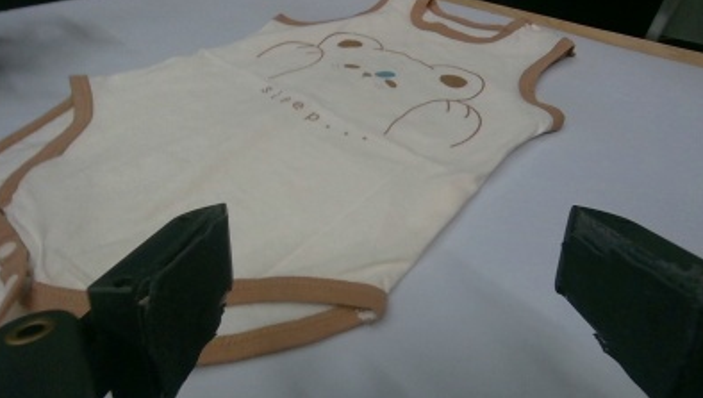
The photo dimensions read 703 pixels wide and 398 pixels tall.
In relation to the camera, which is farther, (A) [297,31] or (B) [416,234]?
(A) [297,31]

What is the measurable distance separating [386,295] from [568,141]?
0.543ft

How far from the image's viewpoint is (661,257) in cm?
6.8

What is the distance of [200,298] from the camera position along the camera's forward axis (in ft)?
0.227

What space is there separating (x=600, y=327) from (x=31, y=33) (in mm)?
532

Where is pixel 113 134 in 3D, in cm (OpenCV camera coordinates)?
(-15.5, -4.2, 25.3)

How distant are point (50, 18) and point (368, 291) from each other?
0.489 meters

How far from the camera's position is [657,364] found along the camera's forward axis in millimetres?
66

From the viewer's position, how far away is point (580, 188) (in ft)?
0.688

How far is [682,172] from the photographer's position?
0.219 meters

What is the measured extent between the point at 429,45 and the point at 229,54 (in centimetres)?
18.0

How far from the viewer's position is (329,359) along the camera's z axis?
14.2cm

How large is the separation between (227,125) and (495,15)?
32.3 centimetres

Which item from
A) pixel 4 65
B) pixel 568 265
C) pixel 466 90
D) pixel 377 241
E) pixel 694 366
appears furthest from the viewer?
pixel 4 65

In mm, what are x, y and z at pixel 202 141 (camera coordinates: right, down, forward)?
(-94, -36, 245)

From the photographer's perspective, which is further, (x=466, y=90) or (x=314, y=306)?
(x=466, y=90)

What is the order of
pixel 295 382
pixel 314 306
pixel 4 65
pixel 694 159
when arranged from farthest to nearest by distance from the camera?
pixel 4 65 → pixel 694 159 → pixel 314 306 → pixel 295 382

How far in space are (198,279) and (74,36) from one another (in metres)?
0.441

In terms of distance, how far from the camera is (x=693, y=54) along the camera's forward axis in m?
0.387

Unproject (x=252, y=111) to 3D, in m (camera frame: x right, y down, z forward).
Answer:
(-0.069, -0.061, 0.271)

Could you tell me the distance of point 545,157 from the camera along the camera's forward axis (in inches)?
9.05

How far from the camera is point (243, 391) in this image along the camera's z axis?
134 mm

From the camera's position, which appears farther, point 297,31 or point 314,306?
point 297,31
